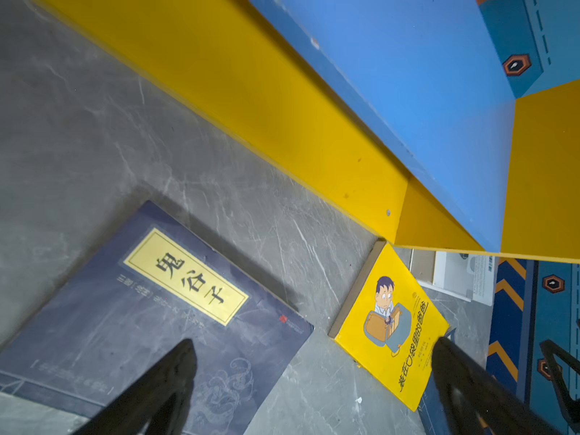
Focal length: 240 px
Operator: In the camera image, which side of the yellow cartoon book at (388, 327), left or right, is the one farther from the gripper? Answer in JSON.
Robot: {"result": "right"}
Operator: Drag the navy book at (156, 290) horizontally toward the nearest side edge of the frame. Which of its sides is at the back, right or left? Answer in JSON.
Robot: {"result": "right"}
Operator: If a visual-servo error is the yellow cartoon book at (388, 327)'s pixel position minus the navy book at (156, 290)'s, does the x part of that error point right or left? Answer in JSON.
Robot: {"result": "right"}
